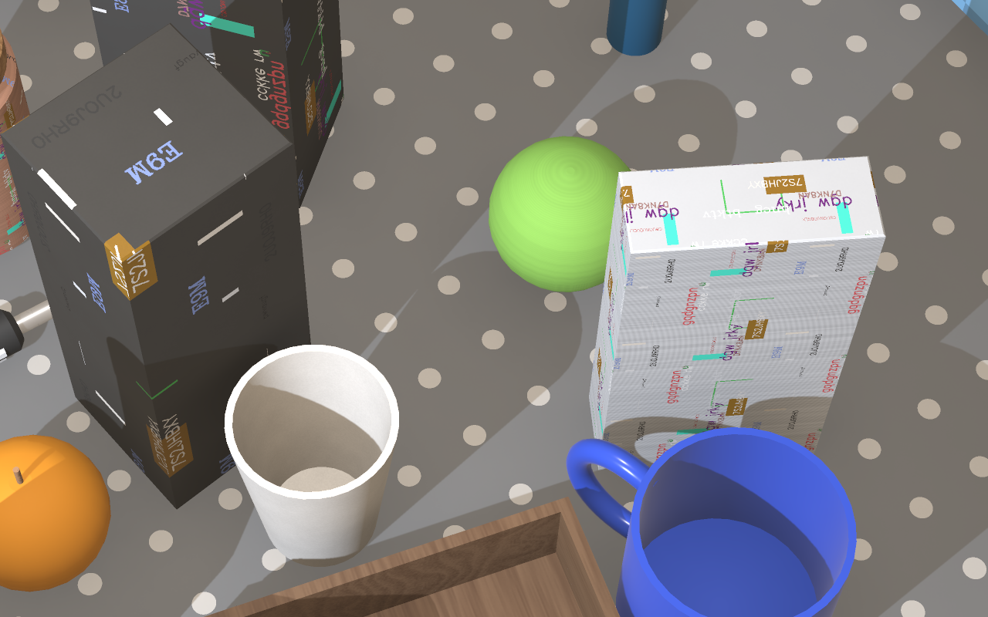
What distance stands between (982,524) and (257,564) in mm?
299

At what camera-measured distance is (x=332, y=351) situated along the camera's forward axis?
0.868 meters

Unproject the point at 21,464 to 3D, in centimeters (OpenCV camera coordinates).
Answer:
(-18.3, 6.1, 87.2)

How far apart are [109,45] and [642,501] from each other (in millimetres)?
294

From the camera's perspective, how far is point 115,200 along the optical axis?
0.769 meters

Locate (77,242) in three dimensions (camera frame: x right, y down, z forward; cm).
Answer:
(-14.6, -2.3, 78.8)

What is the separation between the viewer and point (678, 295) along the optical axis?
81.9 cm

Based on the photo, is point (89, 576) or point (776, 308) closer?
point (776, 308)

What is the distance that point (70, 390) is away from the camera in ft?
3.124

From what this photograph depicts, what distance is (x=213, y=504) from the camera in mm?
927

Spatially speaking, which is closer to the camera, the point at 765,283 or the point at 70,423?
the point at 765,283

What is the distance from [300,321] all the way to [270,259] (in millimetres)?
59

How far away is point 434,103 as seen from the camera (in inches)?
40.65

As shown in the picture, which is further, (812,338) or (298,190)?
(298,190)

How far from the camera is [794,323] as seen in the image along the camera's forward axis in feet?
2.775

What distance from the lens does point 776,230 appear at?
2.613 feet

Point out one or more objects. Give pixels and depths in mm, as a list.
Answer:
- box (163, 249): 771 mm

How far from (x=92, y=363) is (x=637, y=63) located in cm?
30.9
